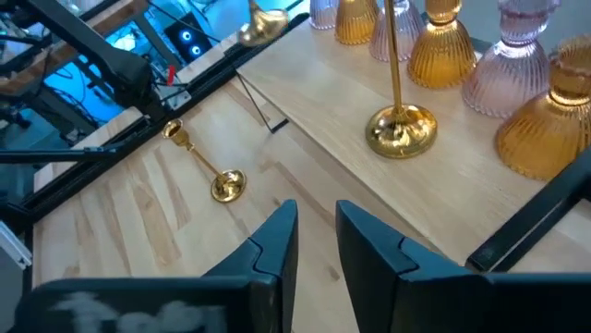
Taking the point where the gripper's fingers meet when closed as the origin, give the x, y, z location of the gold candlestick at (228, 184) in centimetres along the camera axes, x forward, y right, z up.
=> 40.7, -12.4, -1.5
